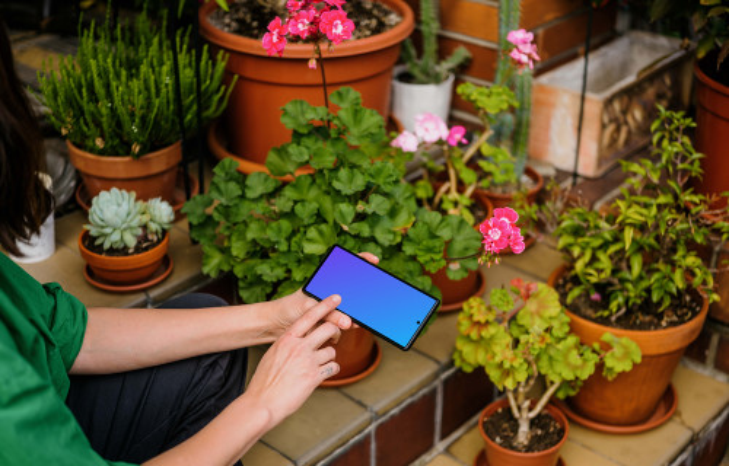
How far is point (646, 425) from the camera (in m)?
2.363
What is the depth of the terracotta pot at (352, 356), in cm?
215.4
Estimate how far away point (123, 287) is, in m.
2.297
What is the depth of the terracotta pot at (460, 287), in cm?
243.2
